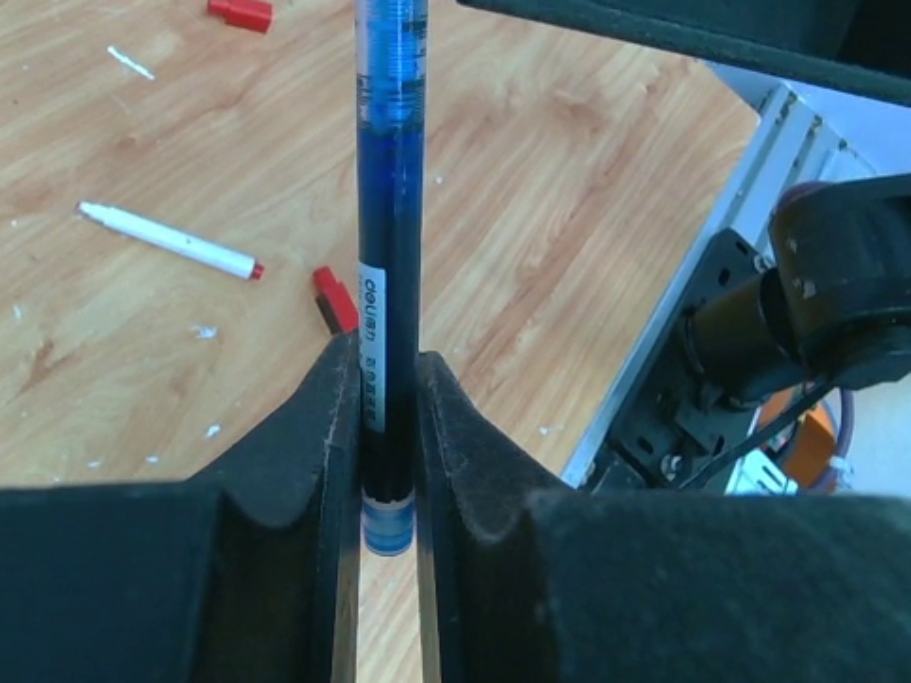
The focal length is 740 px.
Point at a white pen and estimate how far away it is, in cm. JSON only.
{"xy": [108, 216], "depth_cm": 31.7}
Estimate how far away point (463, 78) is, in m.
0.458
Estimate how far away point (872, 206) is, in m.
0.322
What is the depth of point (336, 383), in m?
0.119
